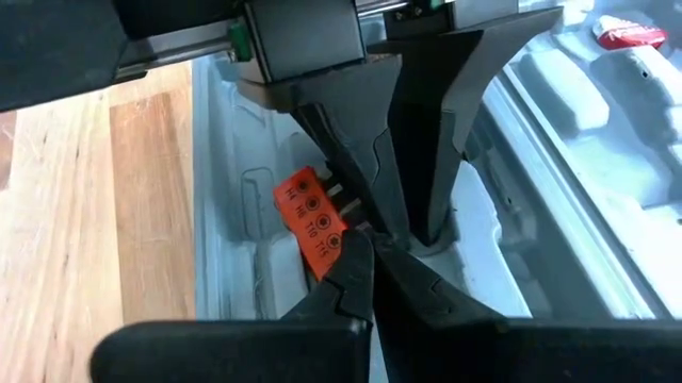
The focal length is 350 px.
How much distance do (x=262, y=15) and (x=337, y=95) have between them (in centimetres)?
2.6

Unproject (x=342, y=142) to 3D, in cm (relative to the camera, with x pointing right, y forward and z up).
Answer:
(0.1, 10.0, 1.4)

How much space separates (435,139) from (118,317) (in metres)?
0.127

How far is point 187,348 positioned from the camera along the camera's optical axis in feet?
0.114

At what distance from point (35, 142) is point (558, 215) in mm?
229

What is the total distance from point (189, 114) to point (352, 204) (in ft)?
0.334

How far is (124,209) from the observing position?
14.4 cm

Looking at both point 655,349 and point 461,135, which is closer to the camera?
point 655,349

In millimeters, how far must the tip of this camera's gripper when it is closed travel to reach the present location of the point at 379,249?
18

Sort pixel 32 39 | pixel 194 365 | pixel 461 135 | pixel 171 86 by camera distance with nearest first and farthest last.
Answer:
pixel 194 365 → pixel 32 39 → pixel 461 135 → pixel 171 86

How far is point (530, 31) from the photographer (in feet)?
0.347

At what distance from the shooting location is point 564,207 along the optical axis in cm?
12.2

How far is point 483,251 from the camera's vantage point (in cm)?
12.0

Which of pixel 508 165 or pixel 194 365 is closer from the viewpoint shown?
pixel 194 365

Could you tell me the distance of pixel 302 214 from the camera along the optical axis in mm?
129

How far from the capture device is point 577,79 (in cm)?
14.9

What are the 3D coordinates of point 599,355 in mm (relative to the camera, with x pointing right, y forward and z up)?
(27, 36, -17)

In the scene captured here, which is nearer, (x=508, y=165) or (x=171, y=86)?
(x=508, y=165)

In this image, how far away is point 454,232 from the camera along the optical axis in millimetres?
124

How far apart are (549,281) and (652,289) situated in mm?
27

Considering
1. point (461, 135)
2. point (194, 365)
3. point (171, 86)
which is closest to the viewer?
point (194, 365)

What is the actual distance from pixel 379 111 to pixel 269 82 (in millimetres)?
33

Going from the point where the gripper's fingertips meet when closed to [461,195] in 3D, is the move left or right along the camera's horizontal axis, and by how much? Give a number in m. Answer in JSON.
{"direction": "right", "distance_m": 0.035}

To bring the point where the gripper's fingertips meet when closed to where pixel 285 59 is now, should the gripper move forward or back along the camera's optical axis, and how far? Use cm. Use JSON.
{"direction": "back", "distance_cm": 2.4}

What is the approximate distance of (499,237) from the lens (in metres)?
0.125

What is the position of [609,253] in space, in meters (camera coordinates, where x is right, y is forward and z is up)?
(0.088, 0.113, -0.020)

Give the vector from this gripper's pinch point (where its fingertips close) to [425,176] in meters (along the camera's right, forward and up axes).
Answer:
(0.019, 0.012, 0.024)
